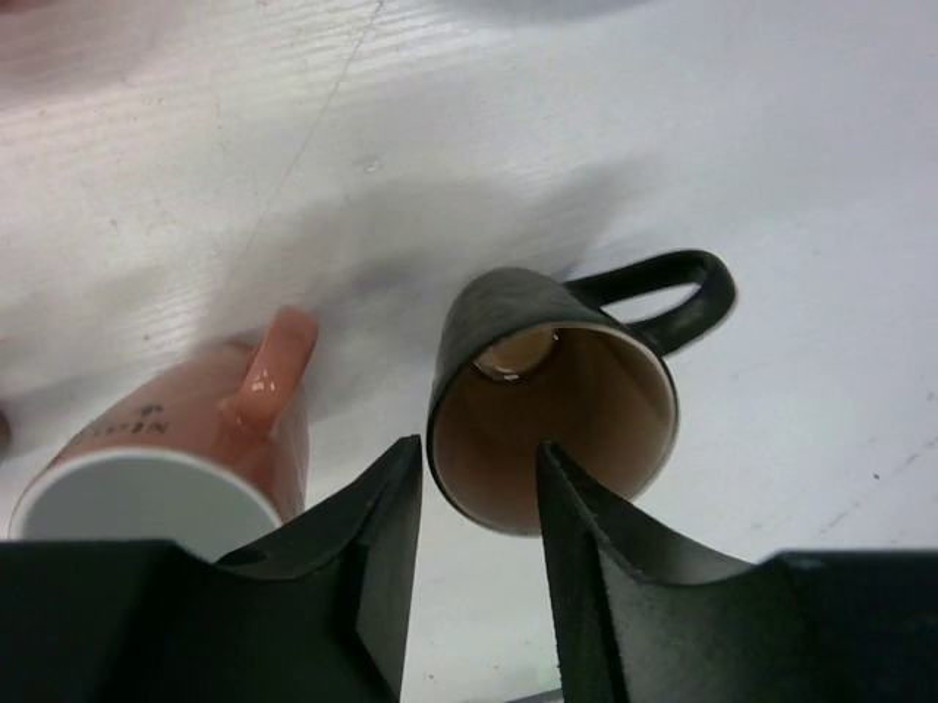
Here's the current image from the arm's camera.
(1) To get farther from the pink mug at [191, 454], which way should the gripper slide sideways in the camera's view, right or left?
Solution: right
(2) From the camera's view, which side of the pink mug at [191, 454] faces away from the dark brown ceramic mug at [579, 396], right or left, so a sideways reach there won't hit the dark brown ceramic mug at [579, 396]?
Solution: left
